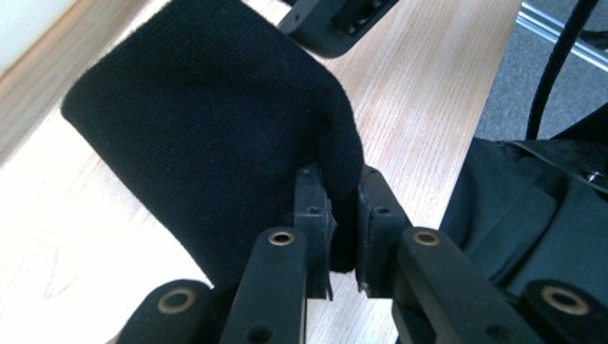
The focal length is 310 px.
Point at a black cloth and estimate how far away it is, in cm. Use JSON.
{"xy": [208, 108], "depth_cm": 8.2}
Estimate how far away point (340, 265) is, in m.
0.091
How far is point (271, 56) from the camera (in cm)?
7.7
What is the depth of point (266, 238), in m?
0.069
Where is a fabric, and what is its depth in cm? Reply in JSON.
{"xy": [524, 222], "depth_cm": 21.1}
